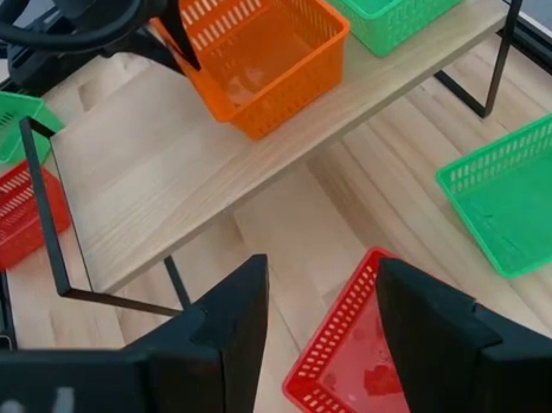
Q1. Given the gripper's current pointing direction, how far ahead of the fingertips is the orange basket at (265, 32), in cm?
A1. around 30.6 cm

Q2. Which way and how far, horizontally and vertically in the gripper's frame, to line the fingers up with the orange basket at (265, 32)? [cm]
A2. left: 3.5 cm, then up: 7.9 cm

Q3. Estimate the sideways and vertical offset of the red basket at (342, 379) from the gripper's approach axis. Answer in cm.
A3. right: 3.9 cm, then down: 23.1 cm

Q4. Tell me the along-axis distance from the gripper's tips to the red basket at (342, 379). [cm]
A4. around 18.7 cm

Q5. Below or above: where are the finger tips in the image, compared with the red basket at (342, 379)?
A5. above

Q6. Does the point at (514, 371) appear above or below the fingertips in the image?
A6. below

